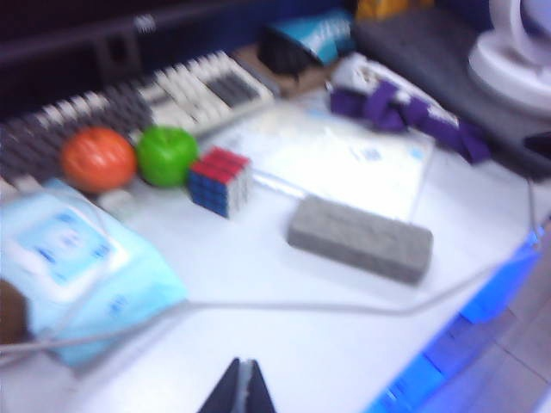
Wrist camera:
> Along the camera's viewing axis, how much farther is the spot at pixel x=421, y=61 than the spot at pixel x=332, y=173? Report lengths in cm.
10.5cm.
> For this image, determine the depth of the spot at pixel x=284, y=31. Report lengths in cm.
76.7cm.
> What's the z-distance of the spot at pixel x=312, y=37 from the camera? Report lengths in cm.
74.7cm.
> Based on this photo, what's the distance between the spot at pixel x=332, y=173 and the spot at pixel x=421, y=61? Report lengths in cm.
27.2cm.
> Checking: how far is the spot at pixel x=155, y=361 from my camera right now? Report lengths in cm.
35.9cm.
